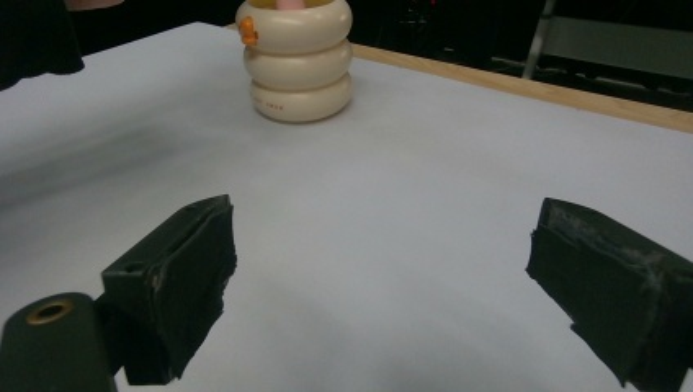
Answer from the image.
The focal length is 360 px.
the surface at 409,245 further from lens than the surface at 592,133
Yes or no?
No.
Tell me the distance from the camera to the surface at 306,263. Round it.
Looking through the camera, the surface at 306,263 is about 22 cm away.
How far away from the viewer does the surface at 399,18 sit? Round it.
The estimated depth of the surface at 399,18 from the camera is 165 cm.
